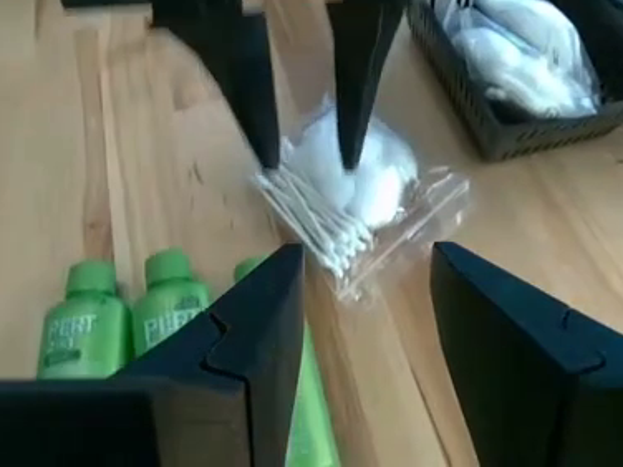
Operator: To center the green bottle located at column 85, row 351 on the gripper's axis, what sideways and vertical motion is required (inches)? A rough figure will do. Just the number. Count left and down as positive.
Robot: [5, 4]
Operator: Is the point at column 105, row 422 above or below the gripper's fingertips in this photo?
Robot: below
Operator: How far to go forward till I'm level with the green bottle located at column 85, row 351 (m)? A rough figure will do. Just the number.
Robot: 0.09
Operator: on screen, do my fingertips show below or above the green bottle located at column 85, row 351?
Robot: above
